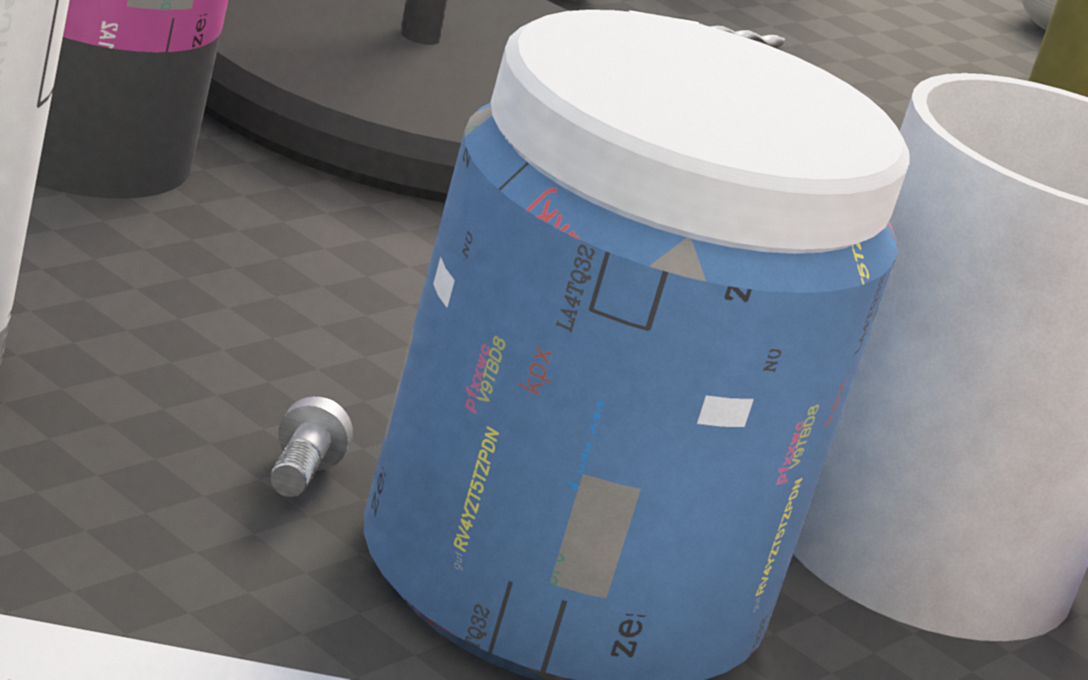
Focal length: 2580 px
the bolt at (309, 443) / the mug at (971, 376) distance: 13.7 cm
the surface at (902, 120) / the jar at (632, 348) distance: 41.3 cm
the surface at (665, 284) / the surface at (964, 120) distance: 14.2 cm
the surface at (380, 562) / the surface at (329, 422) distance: 4.6 cm
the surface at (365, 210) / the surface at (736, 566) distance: 21.9 cm
